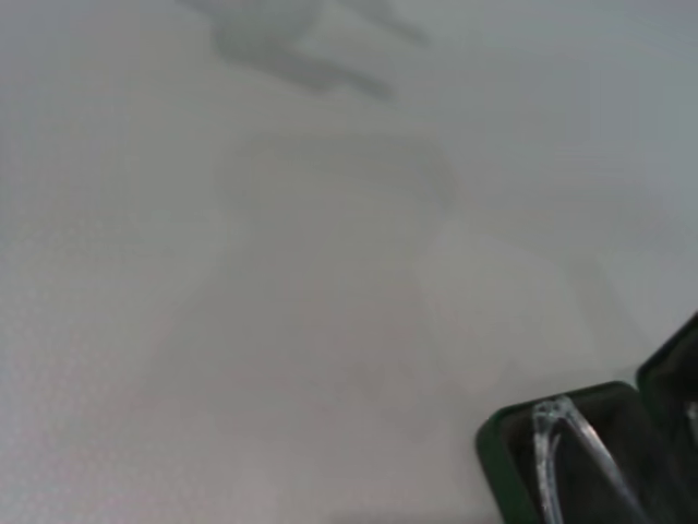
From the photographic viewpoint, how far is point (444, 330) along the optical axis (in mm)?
245

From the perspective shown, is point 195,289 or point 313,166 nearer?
point 195,289

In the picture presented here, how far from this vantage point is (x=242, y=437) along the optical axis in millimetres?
200

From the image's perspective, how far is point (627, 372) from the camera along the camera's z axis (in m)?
0.26

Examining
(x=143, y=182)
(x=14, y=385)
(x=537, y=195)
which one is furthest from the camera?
(x=537, y=195)

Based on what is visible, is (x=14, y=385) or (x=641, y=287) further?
(x=641, y=287)

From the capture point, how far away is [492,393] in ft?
0.77

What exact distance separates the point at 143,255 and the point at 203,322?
3.2cm

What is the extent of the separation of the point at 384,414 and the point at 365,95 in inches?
6.34

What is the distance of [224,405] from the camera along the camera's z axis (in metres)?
0.20

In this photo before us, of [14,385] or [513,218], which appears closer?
[14,385]

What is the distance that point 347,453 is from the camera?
206mm

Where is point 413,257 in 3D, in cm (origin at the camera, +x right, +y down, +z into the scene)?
(2.3, -0.3, 26.2)

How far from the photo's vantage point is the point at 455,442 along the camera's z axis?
22.0 cm

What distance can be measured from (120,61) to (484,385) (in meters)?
0.20

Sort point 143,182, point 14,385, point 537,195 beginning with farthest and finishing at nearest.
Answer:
point 537,195 > point 143,182 > point 14,385

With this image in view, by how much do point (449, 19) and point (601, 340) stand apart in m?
0.21

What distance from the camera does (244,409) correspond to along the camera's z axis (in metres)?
0.20

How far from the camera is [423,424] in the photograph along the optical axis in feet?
0.72

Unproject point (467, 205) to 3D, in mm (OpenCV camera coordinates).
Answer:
(48, -25, 288)

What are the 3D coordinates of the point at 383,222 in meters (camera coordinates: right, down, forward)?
(0.011, -0.017, 0.268)

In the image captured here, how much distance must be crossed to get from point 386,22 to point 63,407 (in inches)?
10.13

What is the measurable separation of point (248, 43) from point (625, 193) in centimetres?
19.6
